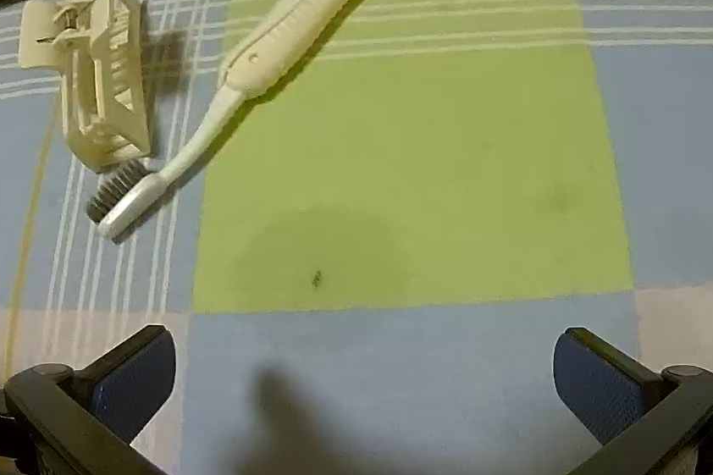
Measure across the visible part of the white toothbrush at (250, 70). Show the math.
Real size ~ 2.1 cm
Opposite edges: (231, 51), (268, 89)
Size in the image = sqrt((268 - 231)**2 + (89 - 51)**2) = 53 px
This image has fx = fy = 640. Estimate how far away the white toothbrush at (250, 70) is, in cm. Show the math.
Distance = focal length * real size / size in the image = 640 * 2.1 / 53 = 25.4 cm
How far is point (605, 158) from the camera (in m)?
0.215
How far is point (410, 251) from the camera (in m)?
0.210
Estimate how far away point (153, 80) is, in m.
0.252
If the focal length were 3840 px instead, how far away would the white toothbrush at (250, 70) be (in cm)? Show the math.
Distance = focal length * real size / size in the image = 3840 * 2.1 / 53 = 152.2 cm
